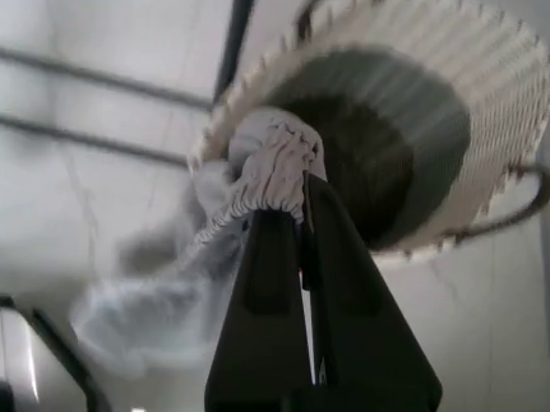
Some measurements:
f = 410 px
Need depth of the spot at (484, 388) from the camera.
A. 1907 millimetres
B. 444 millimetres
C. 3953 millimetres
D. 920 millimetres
D
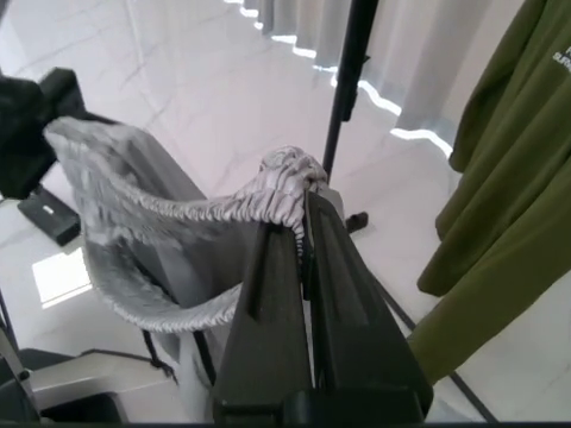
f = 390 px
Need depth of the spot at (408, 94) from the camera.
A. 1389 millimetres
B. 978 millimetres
A
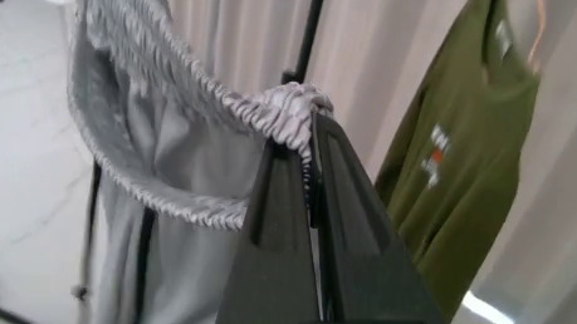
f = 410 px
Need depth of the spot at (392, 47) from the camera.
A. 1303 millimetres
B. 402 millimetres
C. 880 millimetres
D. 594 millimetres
A
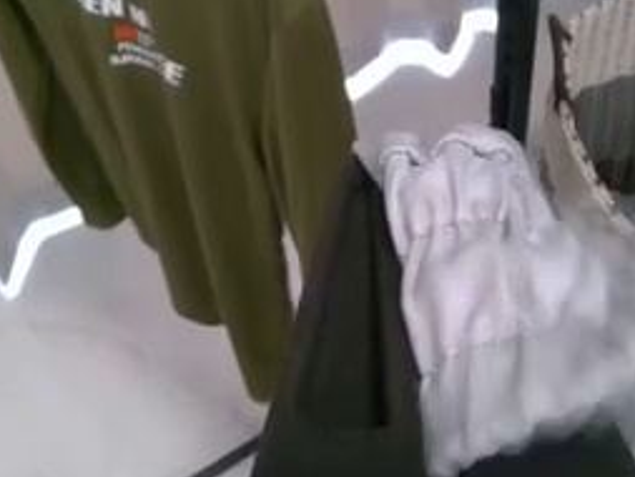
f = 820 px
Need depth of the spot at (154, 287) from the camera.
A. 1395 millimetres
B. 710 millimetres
A
